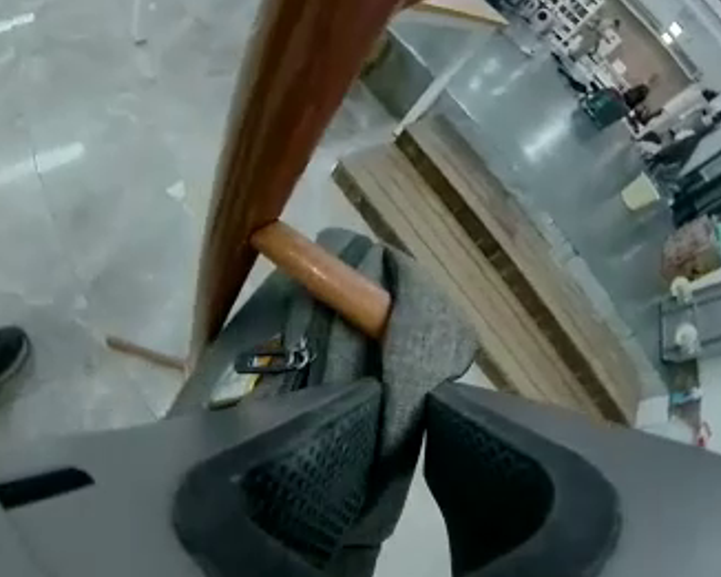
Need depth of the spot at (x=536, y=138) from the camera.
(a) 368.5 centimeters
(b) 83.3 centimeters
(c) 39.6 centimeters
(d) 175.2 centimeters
(d)

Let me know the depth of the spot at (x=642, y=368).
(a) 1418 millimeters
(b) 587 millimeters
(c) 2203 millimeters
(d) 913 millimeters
(a)

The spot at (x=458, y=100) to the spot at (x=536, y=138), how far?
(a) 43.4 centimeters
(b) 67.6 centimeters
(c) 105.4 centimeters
(b)

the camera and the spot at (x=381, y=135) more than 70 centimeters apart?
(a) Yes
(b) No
(a)

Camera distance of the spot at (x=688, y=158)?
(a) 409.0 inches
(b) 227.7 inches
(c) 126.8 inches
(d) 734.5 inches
(c)

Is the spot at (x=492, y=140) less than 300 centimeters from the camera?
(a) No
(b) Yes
(b)

